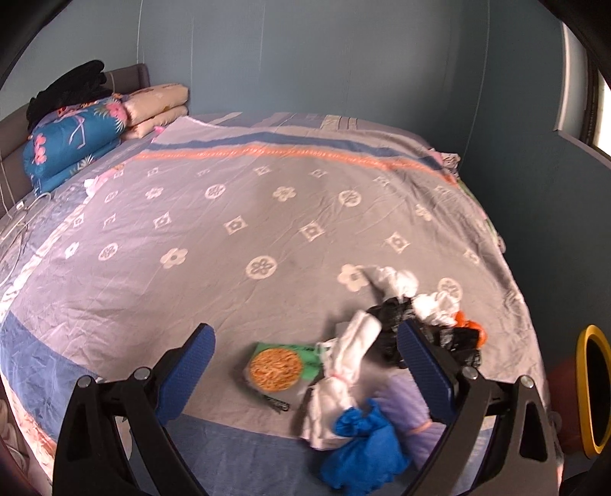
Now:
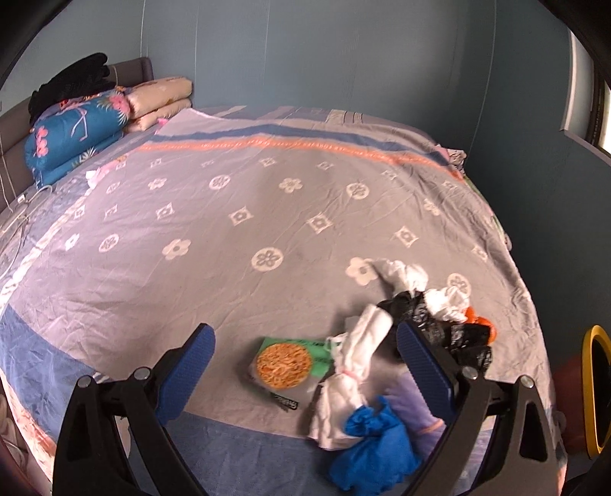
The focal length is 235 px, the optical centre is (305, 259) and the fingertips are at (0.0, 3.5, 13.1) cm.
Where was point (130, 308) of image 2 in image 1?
[130, 315]
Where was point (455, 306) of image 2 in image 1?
[445, 311]
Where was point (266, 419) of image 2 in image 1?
[260, 421]
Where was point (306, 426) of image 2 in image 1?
[298, 427]
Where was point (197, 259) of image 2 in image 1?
[194, 268]
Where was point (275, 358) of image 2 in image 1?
[268, 362]
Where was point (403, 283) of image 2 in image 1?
[393, 289]
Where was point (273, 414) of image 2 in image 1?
[267, 415]
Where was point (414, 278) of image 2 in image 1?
[404, 284]
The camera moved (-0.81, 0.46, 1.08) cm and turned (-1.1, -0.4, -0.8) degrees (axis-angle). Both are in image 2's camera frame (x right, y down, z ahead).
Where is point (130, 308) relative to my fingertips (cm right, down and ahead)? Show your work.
Match in image 1: (130, 315)
Lens distortion: too large to triangulate
Depth by eye ≈ 24.2 cm
Right of the camera ≈ -23.2 cm
Down from the camera ≈ 6.4 cm
Offset = (right, down, depth) - fingertips = (-23.2, 6.4, 24.2) - (0.0, 3.5, 13.1) = (-23.2, 2.9, 11.1) cm
Between the fingers? no
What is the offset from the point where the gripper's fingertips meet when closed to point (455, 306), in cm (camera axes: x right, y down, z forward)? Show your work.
Match in image 1: (445, 311)
Lens distortion: too large to triangulate
Depth by eye ≈ 24.7 cm
Right of the camera ≈ 18.8 cm
Down from the camera ≈ 6.0 cm
Offset = (right, down, depth) - fingertips = (18.8, 6.0, 24.7) - (0.0, 3.5, 13.1) = (18.8, 2.5, 11.6) cm
Between the fingers? no
